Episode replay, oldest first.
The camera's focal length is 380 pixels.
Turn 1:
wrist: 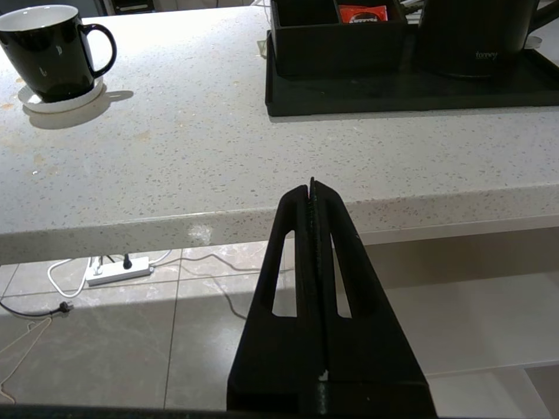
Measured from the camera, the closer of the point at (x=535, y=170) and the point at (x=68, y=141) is the point at (x=535, y=170).
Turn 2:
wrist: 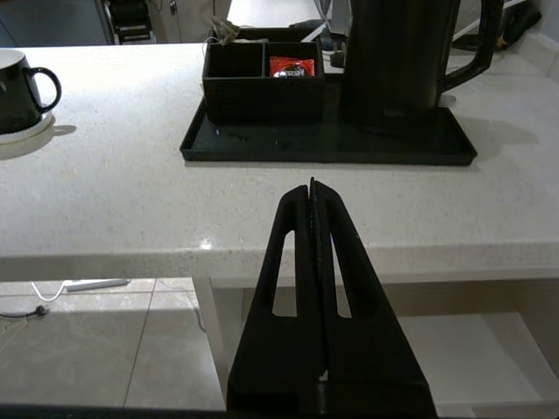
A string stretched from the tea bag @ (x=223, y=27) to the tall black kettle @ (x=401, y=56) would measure 25cm.
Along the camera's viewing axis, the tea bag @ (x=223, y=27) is 53cm out.
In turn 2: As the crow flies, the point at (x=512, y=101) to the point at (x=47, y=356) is 138cm.
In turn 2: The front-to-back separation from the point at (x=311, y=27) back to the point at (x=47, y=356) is 59cm.
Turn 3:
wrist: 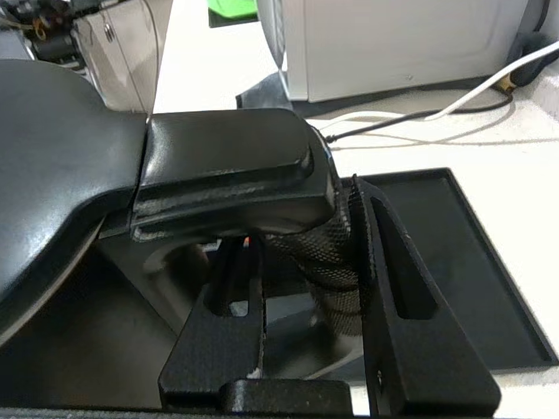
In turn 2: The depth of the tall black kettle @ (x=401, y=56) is 44cm.
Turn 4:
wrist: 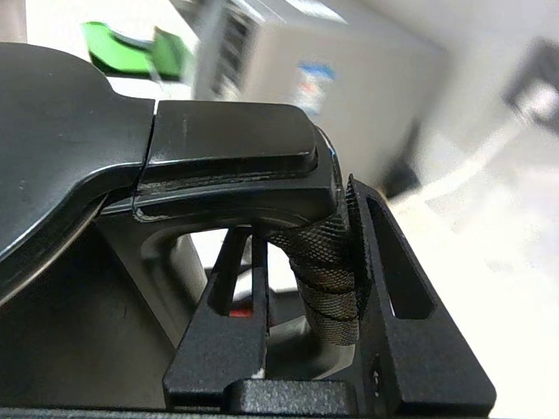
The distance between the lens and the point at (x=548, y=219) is 53cm.
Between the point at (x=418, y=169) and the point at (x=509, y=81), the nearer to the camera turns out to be the point at (x=509, y=81).
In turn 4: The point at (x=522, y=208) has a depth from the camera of 56cm.
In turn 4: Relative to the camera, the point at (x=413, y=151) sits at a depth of 70cm.
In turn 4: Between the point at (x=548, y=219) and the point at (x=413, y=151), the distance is 25cm.
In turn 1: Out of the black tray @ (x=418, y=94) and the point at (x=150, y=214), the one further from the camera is the black tray @ (x=418, y=94).
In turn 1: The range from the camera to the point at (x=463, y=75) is 47cm.
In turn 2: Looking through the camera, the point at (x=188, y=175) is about 44cm away.
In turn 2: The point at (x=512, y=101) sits 58cm from the camera.
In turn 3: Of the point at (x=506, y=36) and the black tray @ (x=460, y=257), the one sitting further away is the point at (x=506, y=36).
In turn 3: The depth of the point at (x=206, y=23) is 96cm.
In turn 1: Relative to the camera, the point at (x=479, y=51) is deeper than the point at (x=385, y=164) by 10cm.
